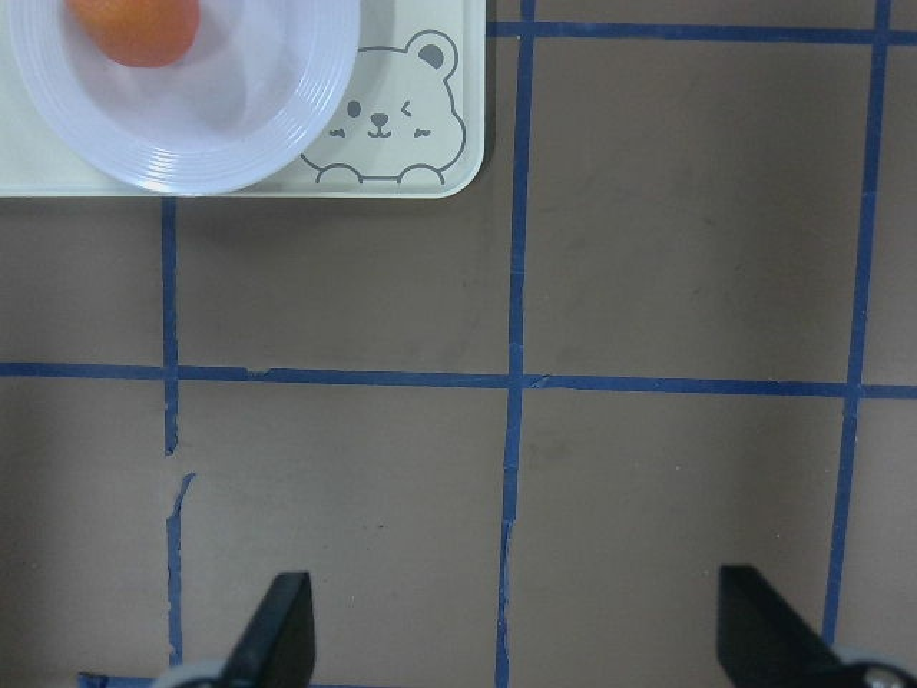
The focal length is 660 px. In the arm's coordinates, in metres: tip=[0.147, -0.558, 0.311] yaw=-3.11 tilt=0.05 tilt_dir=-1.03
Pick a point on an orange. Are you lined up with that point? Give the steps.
Orange: pixel (138, 32)
Going straight down, the gripper lands at: (492, 405)
Gap right in the picture ≈ -0.208 m
Gap up in the picture ≈ 0.236 m
Picture right, in the arm's axes = (cos(yaw), sin(yaw)) = (cos(-3.11), sin(-3.11)) = (-1.000, -0.032)
Picture up, in the arm's axes = (-sin(yaw), cos(yaw)) = (0.032, -1.000)
Move = gap right × picture right + gap up × picture up = -0.208 × (-1.000, -0.032) + 0.236 × (0.032, -1.000) = (0.216, -0.229) m
Goal = tip + move = (0.147, -0.558) + (0.216, -0.229) = (0.363, -0.787) m
Length of the move = √(0.216² + (-0.229)²) = 0.315 m
Lined up (within 0.02 m)? 0.315 ≥ 0.02, so no
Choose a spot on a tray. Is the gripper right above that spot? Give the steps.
Tray: pixel (406, 132)
Going straight down, the gripper lands at: (492, 405)
Gap right in the picture ≈ -0.057 m
Gap up in the picture ≈ 0.190 m
Picture right, in the arm's axes = (cos(yaw), sin(yaw)) = (cos(-3.11), sin(-3.11)) = (-1.000, -0.032)
Picture up, in the arm's axes = (-sin(yaw), cos(yaw)) = (0.032, -1.000)
Move = gap right × picture right + gap up × picture up = -0.057 × (-1.000, -0.032) + 0.190 × (0.032, -1.000) = (0.063, -0.188) m
Goal = tip + move = (0.147, -0.558) + (0.063, -0.188) = (0.210, -0.746) m
Length of the move = √(0.063² + (-0.188)²) = 0.198 m
Lined up (within 0.02 m)? 0.198 ≥ 0.02, so no
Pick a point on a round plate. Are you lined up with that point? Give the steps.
Round plate: pixel (211, 122)
Going straight down, the gripper lands at: (492, 405)
Gap right in the picture ≈ -0.190 m
Gap up in the picture ≈ 0.199 m
Picture right, in the arm's axes = (cos(yaw), sin(yaw)) = (cos(-3.11), sin(-3.11)) = (-1.000, -0.032)
Picture up, in the arm's axes = (-sin(yaw), cos(yaw)) = (0.032, -1.000)
Move = gap right × picture right + gap up × picture up = -0.190 × (-1.000, -0.032) + 0.199 × (0.032, -1.000) = (0.196, -0.193) m
Goal = tip + move = (0.147, -0.558) + (0.196, -0.193) = (0.343, -0.751) m
Length of the move = √(0.196² + (-0.193)²) = 0.275 m
Lined up (within 0.02 m)? 0.275 ≥ 0.02, so no
